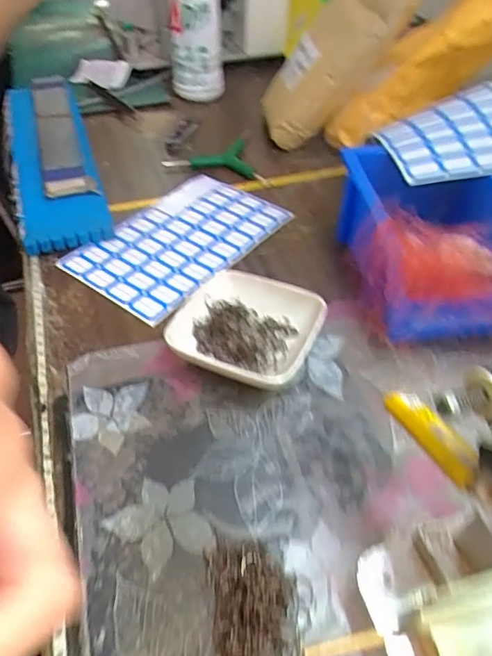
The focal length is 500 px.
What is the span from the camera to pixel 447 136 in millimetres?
431

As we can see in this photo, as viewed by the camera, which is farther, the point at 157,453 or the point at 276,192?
the point at 276,192

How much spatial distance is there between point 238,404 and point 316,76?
40.7 centimetres

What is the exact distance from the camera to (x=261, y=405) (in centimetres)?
33.9

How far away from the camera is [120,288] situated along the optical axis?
0.423 metres

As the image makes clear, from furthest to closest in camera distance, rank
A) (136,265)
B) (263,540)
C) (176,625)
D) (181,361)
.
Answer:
(136,265), (181,361), (263,540), (176,625)

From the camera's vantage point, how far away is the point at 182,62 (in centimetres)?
67.0

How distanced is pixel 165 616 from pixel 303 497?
0.319 feet

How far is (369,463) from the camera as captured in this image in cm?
30.9

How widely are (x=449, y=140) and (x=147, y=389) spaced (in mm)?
327

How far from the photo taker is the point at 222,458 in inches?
12.21

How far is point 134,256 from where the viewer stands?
456mm

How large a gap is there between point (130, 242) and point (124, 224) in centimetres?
2.6

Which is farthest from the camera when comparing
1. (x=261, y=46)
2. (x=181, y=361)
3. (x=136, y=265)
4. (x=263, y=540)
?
(x=261, y=46)

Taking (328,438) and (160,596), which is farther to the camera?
(328,438)

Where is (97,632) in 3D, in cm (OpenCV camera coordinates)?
(-7.2, 14.8, 24.3)

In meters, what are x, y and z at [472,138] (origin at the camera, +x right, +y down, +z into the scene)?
(0.192, -0.161, 0.424)

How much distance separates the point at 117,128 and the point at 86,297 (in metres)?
0.329

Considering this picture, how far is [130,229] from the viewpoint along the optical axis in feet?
1.575

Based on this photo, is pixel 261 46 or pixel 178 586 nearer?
pixel 178 586

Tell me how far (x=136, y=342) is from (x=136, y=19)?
0.707 meters

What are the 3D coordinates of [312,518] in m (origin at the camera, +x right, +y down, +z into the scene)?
(0.038, 0.109, 0.284)

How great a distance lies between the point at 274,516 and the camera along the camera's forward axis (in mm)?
285
